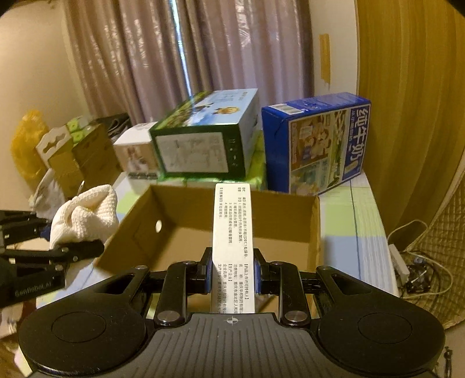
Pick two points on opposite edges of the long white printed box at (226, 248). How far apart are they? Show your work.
Real size ≈ 2.3 cm
Opposite edges: (212, 248), (252, 248)
Apparent size = 252 - 212 = 40 px
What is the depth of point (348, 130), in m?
0.45
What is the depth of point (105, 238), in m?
0.19
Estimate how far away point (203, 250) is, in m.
0.45
